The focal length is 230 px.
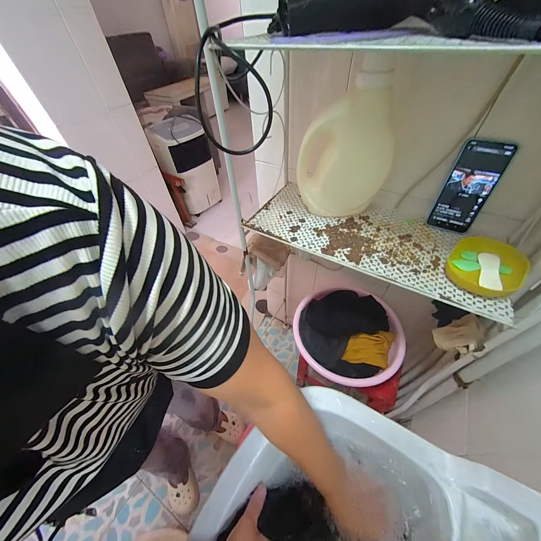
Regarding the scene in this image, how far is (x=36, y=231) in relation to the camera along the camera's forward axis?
0.100 m

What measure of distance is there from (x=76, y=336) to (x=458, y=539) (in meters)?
0.500

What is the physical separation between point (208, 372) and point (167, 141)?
2398mm

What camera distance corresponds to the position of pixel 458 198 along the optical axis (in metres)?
0.486

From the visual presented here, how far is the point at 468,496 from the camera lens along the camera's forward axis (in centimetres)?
32.2

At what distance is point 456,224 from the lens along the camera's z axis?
504mm

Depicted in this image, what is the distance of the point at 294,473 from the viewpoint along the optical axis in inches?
14.84

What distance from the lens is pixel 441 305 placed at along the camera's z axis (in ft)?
2.065

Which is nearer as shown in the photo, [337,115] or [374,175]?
[337,115]

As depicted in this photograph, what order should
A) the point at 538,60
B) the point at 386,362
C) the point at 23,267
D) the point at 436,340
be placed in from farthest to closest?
1. the point at 386,362
2. the point at 436,340
3. the point at 538,60
4. the point at 23,267

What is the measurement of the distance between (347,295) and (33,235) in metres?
0.780

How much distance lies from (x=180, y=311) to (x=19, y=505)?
8.19 inches

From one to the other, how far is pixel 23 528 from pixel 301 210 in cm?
60.8

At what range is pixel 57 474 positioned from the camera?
0.196m

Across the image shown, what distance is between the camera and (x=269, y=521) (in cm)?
32.6

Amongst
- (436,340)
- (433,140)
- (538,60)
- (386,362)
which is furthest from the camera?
(386,362)

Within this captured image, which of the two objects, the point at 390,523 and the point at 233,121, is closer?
the point at 390,523

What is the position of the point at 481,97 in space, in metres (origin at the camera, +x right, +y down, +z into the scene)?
(0.372, -0.305, 0.404)

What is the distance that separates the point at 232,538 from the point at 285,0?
0.739 metres

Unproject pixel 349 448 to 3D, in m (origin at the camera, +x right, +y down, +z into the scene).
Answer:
(0.133, 0.300, 0.386)

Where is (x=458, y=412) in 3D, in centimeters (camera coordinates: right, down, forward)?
(46.3, 35.1, 56.5)

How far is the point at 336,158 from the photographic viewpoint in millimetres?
483
